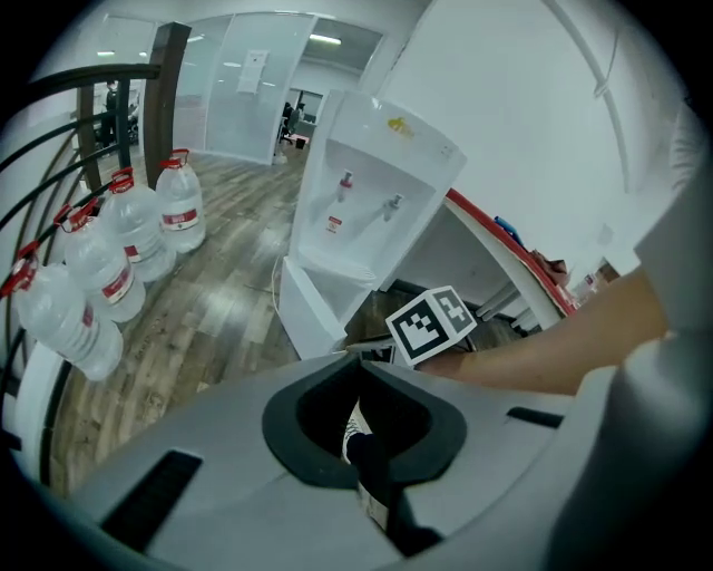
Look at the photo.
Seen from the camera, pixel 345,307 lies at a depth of 617 millimeters.
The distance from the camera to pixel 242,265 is 845 millimeters.
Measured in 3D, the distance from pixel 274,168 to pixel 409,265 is 2502 millimeters.
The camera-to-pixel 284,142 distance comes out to 3565 millimeters.
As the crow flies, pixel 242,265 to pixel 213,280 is 181 millimeters.
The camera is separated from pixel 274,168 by 2103 millimeters.
